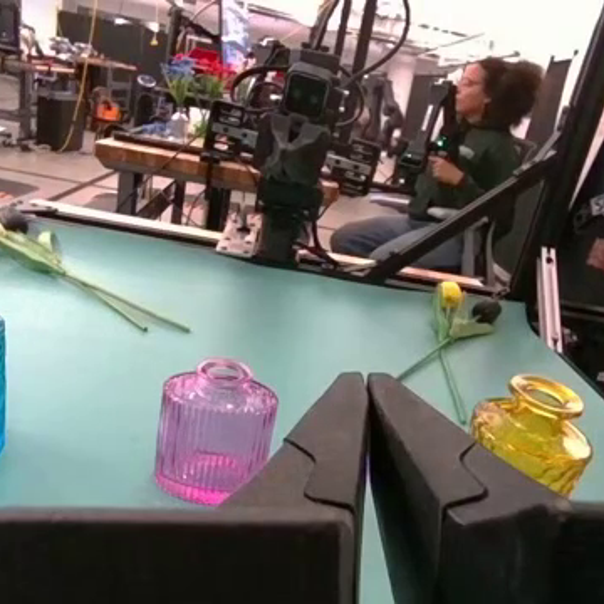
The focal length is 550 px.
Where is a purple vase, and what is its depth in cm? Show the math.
Pixel: (218, 408)
Edges: (161, 425), (270, 438)
Span in the image = √((270 - 161)² + (438 - 425)²) = 110 px
True span ≈ 6.6 cm
Distance = focal length × true span / span in the image = 550 × 6.6 / 110 = 33.0 cm
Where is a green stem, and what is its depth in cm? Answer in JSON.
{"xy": [448, 341], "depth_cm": 64.9}
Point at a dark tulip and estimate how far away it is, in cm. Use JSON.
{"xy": [487, 311], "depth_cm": 73.6}
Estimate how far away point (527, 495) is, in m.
0.060
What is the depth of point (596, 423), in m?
0.530
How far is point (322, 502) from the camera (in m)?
0.059
